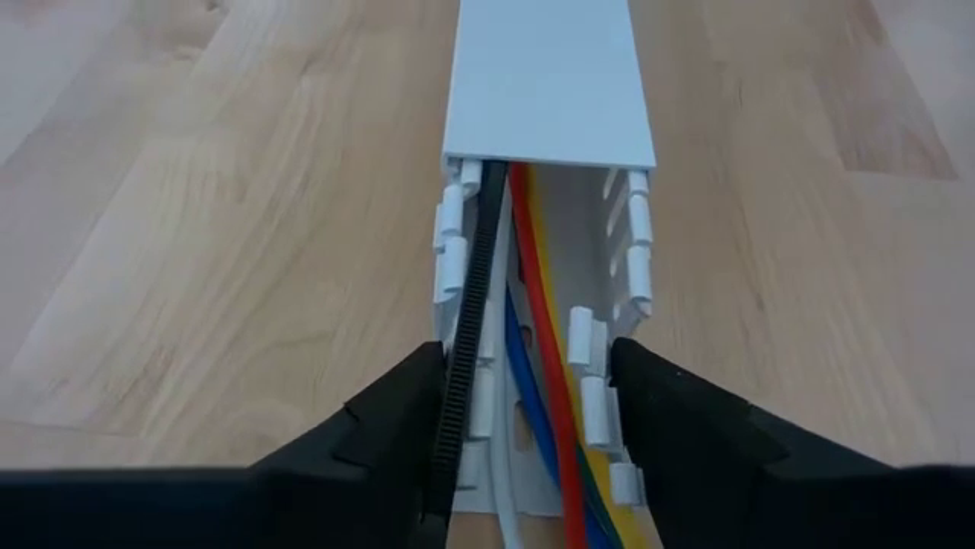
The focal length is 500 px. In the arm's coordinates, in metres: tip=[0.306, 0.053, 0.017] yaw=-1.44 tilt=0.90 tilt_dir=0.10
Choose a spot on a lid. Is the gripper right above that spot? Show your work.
Lid: at (549, 77)
Going straight down, the gripper lands at: (529, 389)
Error right in the image ≈ 0.003 m
Error up in the image ≈ 0.066 m
Image right, in the arm's axes = (cos(yaw), sin(yaw)) = (cos(-1.44), sin(-1.44)) = (0.130, -0.991)
Image up, in the arm's axes = (-sin(yaw), cos(yaw)) = (0.991, 0.130)
Move = error right * image right + error up * image up = 0.003 * (0.130, -0.991) + 0.066 * (0.991, 0.130) = (0.066, 0.006) m
Target = tip + move = (0.306, 0.053) + (0.066, 0.006) = (0.372, 0.059) m
Distance to move = sqrt(0.066^2 + 0.006^2) = 0.066 m
Lined up (within 0.02 m)? 0.066 >= 0.02, so no
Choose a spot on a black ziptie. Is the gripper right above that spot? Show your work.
Black ziptie: at (474, 290)
Going straight down, the gripper lands at: (529, 389)
Error right in the image ≈ -0.015 m
Error up in the image ≈ 0.010 m
Image right, in the arm's axes = (cos(yaw), sin(yaw)) = (cos(-1.44), sin(-1.44)) = (0.130, -0.991)
Image up, in the arm's axes = (-sin(yaw), cos(yaw)) = (0.991, 0.130)
Move = error right * image right + error up * image up = -0.015 * (0.130, -0.991) + 0.010 * (0.991, 0.130) = (0.008, 0.016) m
Target = tip + move = (0.306, 0.053) + (0.008, 0.016) = (0.314, 0.069) m
Distance to move = sqrt(0.008^2 + 0.016^2) = 0.018 m
Lined up (within 0.02 m)? 0.018 < 0.02, so yes
